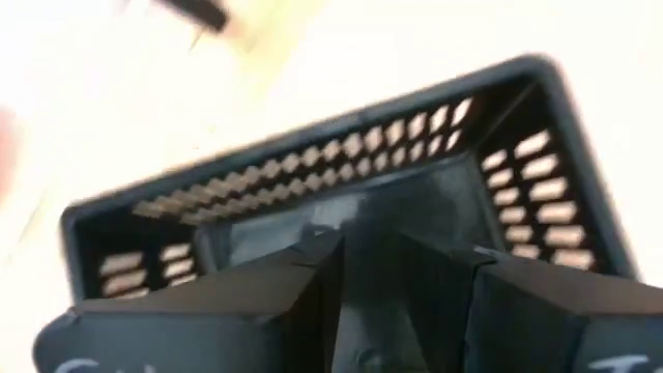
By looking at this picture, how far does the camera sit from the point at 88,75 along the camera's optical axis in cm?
20.1

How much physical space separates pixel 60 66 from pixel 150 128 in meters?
0.08

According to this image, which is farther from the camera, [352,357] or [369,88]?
[369,88]

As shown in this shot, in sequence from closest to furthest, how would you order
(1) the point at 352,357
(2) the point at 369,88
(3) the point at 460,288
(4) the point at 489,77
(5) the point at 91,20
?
(3) the point at 460,288 < (4) the point at 489,77 < (1) the point at 352,357 < (2) the point at 369,88 < (5) the point at 91,20

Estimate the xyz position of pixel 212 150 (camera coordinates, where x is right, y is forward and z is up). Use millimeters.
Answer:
(-66, 182, 21)

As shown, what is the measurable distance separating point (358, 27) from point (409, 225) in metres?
0.11

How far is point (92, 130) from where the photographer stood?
0.636 feet

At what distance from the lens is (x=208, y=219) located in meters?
0.17

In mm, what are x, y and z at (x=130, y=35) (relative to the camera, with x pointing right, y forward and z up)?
(-125, 203, 94)

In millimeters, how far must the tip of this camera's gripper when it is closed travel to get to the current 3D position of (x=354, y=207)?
58

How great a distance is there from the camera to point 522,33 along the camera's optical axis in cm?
17.3

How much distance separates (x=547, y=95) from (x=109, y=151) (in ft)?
0.70

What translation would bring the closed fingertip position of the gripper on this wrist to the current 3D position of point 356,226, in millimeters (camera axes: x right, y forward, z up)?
(1, 55, 1)

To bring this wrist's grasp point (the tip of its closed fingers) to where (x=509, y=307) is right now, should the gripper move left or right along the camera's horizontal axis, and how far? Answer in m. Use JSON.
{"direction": "right", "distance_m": 0.018}

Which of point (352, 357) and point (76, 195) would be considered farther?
point (76, 195)

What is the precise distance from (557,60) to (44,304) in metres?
0.30

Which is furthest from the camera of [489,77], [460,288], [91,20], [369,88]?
[91,20]

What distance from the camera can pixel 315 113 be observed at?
0.18 meters

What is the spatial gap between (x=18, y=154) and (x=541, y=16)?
306mm

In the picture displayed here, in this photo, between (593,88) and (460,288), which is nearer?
(460,288)

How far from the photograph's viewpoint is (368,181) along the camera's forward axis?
16.8cm

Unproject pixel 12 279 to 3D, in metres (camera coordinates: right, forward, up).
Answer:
(-0.178, 0.184, -0.049)

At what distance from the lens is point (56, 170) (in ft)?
0.63

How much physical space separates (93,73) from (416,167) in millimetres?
199

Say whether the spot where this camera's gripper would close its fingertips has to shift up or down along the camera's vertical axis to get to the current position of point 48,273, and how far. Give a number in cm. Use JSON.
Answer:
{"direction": "down", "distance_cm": 2.6}

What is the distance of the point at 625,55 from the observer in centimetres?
16.4

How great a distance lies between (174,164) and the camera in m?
0.18
